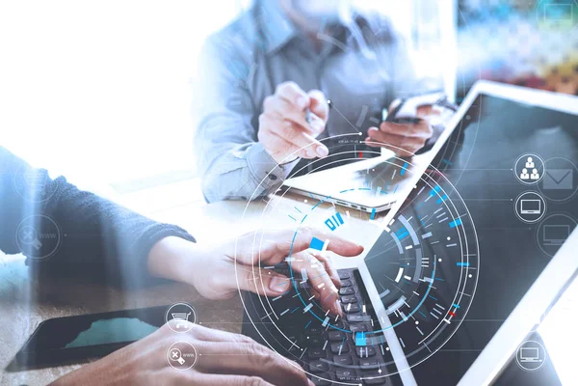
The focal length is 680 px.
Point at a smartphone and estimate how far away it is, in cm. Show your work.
Position in the image: (86, 337)
Edges: (7, 368), (169, 306)
Span in pixels = sqrt((169 - 7)^2 + (368 - 306)^2) = 173 px
Actual span: about 14.5 cm
Distance = focal length * actual span / span in pixels = 680 * 14.5 / 173 = 57.0 cm
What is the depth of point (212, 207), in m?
0.558
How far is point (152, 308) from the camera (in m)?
0.567
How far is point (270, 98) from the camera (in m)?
0.540
